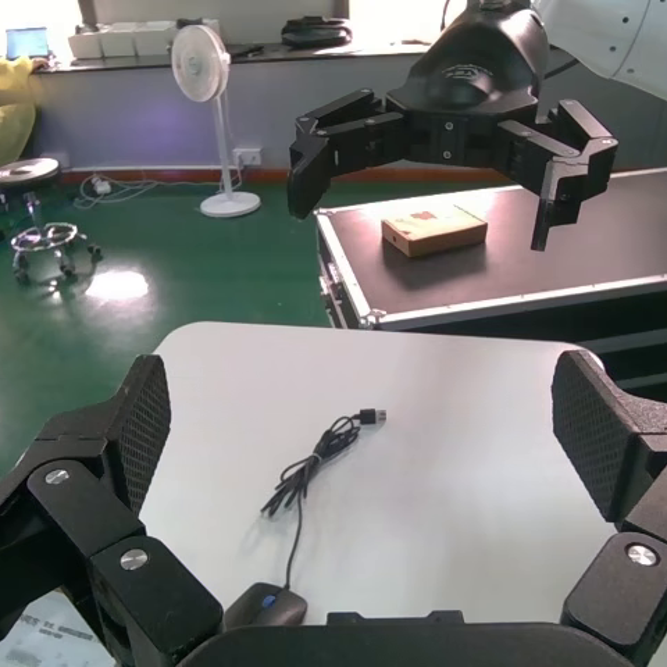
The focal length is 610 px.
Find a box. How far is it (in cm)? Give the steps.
Position in the image: (428, 229)
Opposite edges: (382, 234), (486, 229)
Apparent size = sqrt((486 - 382)^2 + (234 - 229)^2) = 104 px
Actual size: about 26.9 cm
Distance from the camera = focal length * actual size / apparent size = 610 * 26.9 / 104 = 157.8 cm
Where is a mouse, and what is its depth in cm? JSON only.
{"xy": [268, 605], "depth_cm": 47.7}
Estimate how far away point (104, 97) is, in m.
3.49
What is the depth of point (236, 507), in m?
0.58
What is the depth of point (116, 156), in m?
3.67
